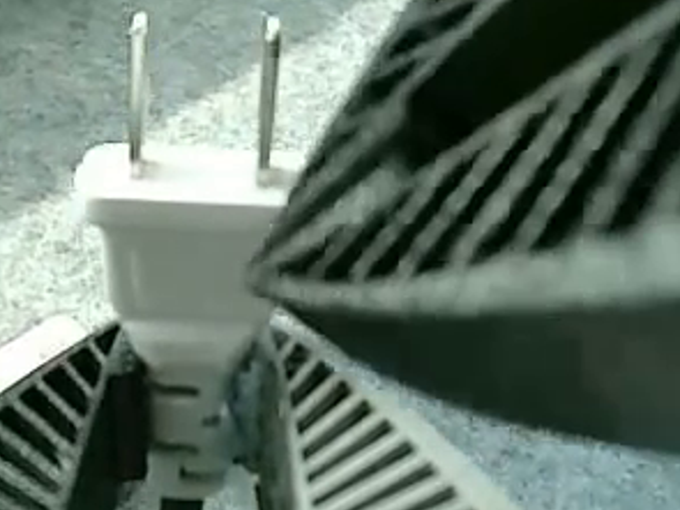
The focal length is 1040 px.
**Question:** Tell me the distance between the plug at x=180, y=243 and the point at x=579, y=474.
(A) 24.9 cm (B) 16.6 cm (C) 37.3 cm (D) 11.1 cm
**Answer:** B

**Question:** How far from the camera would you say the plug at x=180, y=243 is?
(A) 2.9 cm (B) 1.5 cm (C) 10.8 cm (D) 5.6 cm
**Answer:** C

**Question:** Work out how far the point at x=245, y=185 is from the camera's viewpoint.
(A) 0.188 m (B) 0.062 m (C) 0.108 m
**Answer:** C

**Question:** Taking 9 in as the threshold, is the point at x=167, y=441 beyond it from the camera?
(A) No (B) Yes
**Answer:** A

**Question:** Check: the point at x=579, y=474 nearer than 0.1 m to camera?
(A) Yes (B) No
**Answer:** B

